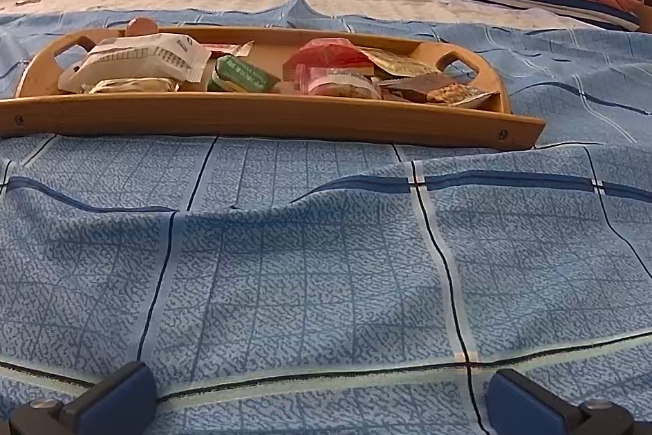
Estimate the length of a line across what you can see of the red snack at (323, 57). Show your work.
Real size ≈ 5.5 cm
Endpoints: (285, 60), (363, 54)
Size in the image = √((363 - 285)² + (60 - 54)²) = 78 px
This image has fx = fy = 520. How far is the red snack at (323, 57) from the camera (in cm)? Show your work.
Distance from the camera = focal length · real size / size in the image = 520 · 5.5 / 78 = 36.7 cm
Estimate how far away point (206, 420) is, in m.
0.135
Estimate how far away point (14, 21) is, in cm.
65.6
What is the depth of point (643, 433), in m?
0.076
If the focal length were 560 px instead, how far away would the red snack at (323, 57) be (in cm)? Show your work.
Distance from the camera = focal length · real size / size in the image = 560 · 5.5 / 78 = 39.5 cm
